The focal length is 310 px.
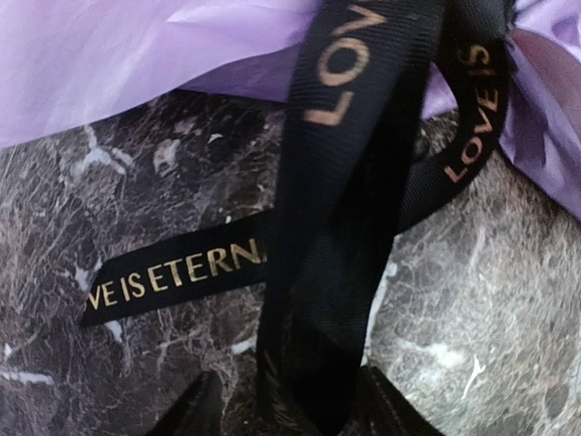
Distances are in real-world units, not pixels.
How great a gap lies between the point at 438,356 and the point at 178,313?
0.316 ft

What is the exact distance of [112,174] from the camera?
12.5 centimetres

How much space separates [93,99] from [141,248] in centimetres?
6.9

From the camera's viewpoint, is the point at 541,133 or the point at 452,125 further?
the point at 452,125

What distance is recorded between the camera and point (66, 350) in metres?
0.111

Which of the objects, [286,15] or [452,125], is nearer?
[286,15]

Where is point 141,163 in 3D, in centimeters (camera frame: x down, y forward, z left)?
(-2.4, 12.4, 6.1)

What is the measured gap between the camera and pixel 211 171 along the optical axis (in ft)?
0.389

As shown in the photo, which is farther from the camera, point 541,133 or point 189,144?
point 189,144

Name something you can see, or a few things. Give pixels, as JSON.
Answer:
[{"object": "ribbon", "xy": [335, 227]}]

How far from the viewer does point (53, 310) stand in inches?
4.54

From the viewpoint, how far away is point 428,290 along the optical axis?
100 mm

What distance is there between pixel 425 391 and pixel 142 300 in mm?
112

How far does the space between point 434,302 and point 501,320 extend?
0.031 metres

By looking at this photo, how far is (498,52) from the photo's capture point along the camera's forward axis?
64 mm

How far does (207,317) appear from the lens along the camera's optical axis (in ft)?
0.351

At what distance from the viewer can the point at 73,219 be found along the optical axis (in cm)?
12.3

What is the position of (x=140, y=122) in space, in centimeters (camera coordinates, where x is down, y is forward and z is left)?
(-4.5, 12.9, 6.6)
